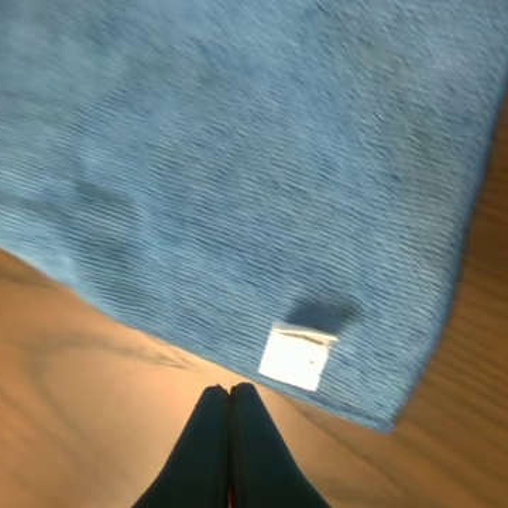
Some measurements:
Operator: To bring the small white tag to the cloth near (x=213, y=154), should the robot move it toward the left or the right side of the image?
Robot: left
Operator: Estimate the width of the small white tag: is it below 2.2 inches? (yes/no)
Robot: yes
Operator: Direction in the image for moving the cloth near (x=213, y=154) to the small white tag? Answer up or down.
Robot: down
